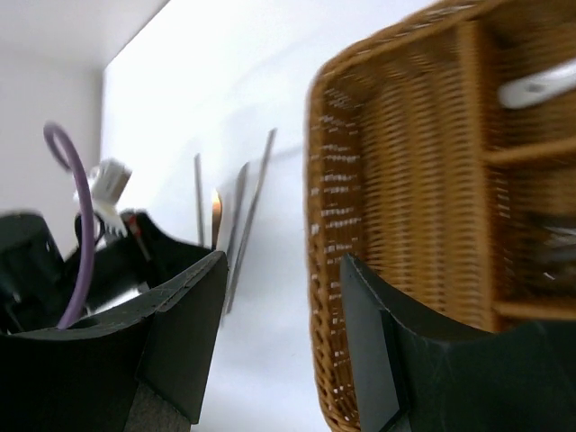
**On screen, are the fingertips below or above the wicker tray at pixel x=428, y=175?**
In the photo, the fingertips are below the wicker tray at pixel x=428, y=175.

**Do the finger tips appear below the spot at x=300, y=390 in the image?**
No.

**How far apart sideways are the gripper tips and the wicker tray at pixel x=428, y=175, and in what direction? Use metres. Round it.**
Just about 0.11 metres right.

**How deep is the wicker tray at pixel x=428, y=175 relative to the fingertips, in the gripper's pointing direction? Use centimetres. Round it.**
12 centimetres from the fingertips.

